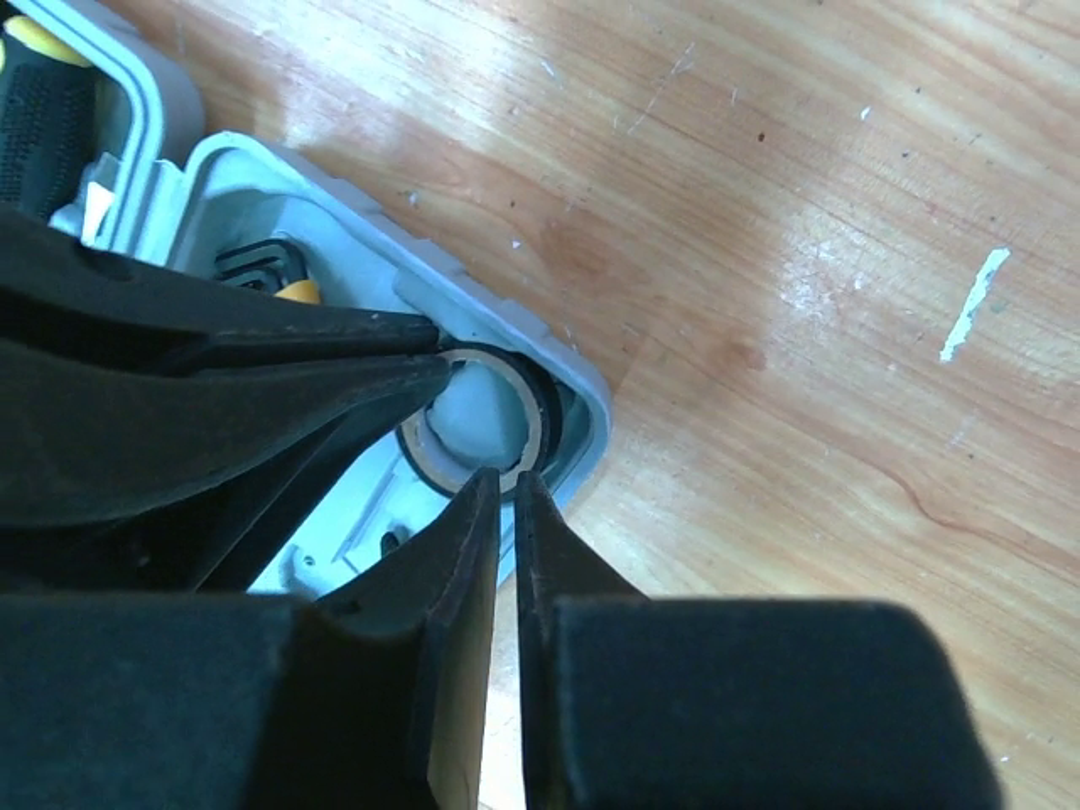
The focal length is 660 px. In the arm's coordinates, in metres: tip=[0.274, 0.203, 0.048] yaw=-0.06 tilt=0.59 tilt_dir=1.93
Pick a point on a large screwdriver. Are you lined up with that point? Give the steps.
Large screwdriver: at (46, 83)
Going straight down, the gripper lands at: (526, 460)
Error right in the picture: about -0.121 m
Error up in the picture: about 0.089 m
Picture right, in the arm's axes = (cos(yaw), sin(yaw)) = (cos(-0.06), sin(-0.06)) = (0.998, -0.060)
Picture up, in the arm's axes = (-sin(yaw), cos(yaw)) = (0.060, 0.998)
Move = error right * picture right + error up * picture up = -0.121 * (0.998, -0.060) + 0.089 * (0.060, 0.998) = (-0.115, 0.096) m
Target = tip + move = (0.274, 0.203) + (-0.115, 0.096) = (0.159, 0.299) m
Length of the move = sqrt((-0.115)^2 + 0.096^2) = 0.150 m
Lined up (within 0.02 m)? 0.150 >= 0.02, so no
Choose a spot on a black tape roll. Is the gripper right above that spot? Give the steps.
Black tape roll: at (432, 463)
Going straight down, the gripper lands at: (526, 460)
Error right in the picture: about -0.026 m
Error up in the picture: about -0.005 m
Picture right, in the arm's axes = (cos(yaw), sin(yaw)) = (cos(-0.06), sin(-0.06)) = (0.998, -0.060)
Picture up, in the arm's axes = (-sin(yaw), cos(yaw)) = (0.060, 0.998)
Move = error right * picture right + error up * picture up = -0.026 * (0.998, -0.060) + (-0.005) * (0.060, 0.998) = (-0.026, -0.003) m
Target = tip + move = (0.274, 0.203) + (-0.026, -0.003) = (0.248, 0.200) m
Length of the move = sqrt((-0.026)^2 + (-0.003)^2) = 0.026 m
Lined up (within 0.02 m)? 0.026 >= 0.02, so no
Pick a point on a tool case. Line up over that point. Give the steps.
Tool case: at (196, 198)
Going straight down, the gripper lands at: (526, 460)
Error right in the picture: about -0.085 m
Error up in the picture: about 0.062 m
Picture right, in the arm's axes = (cos(yaw), sin(yaw)) = (cos(-0.06), sin(-0.06)) = (0.998, -0.060)
Picture up, in the arm's axes = (-sin(yaw), cos(yaw)) = (0.060, 0.998)
Move = error right * picture right + error up * picture up = -0.085 * (0.998, -0.060) + 0.062 * (0.060, 0.998) = (-0.081, 0.067) m
Target = tip + move = (0.274, 0.203) + (-0.081, 0.067) = (0.193, 0.270) m
Length of the move = sqrt((-0.081)^2 + 0.067^2) = 0.105 m
Lined up before moving (within 0.02 m)? 0.105 >= 0.02, so no
